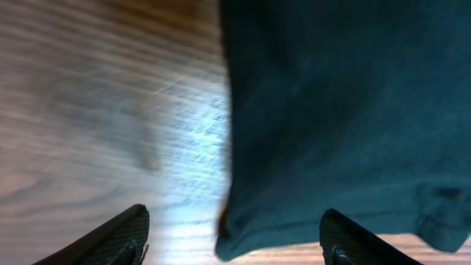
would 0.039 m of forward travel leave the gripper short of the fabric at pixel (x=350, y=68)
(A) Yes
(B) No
B
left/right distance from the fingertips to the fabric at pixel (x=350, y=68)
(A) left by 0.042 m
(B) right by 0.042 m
B
